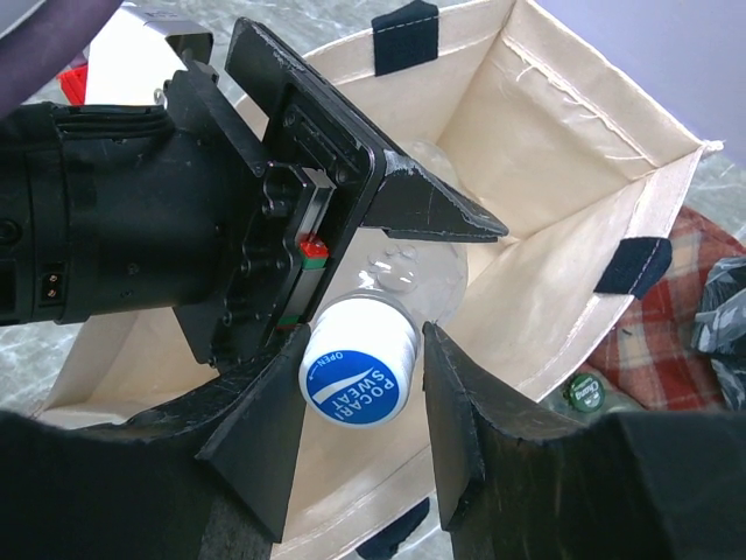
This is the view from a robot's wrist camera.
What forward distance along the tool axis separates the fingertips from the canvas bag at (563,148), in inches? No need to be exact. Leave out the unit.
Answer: 7
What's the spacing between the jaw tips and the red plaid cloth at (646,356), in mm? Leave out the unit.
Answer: 426
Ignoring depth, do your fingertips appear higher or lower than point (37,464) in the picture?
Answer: Higher
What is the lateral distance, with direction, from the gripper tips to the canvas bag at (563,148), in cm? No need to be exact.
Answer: 13 to the right
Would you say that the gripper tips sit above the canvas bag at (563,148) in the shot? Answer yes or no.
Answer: No
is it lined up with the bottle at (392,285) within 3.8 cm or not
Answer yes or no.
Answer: Yes
